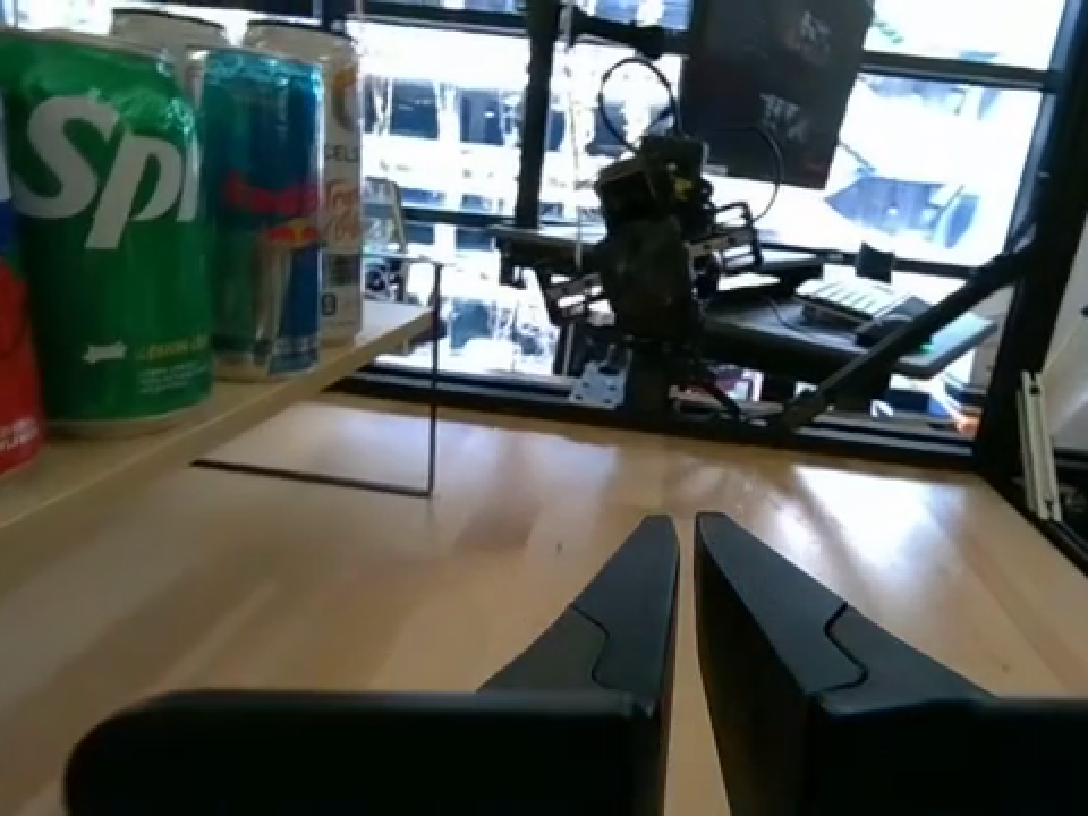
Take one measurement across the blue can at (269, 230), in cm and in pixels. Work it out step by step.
Physical size ≈ 13.3 cm
Edges: (252, 51), (284, 376)
Size in pixels = √((284 − 252)² + (376 − 51)²) = 327 px
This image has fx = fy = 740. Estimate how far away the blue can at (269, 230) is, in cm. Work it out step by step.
Depth = focal length × physical size / size in pixels = 740 × 13.3 / 327 = 30.1 cm
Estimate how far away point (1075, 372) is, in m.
3.172
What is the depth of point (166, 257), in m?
0.238
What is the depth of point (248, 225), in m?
0.301
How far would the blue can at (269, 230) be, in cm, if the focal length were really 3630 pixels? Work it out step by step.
Depth = focal length × physical size / size in pixels = 3630 × 13.3 / 327 = 147.6 cm
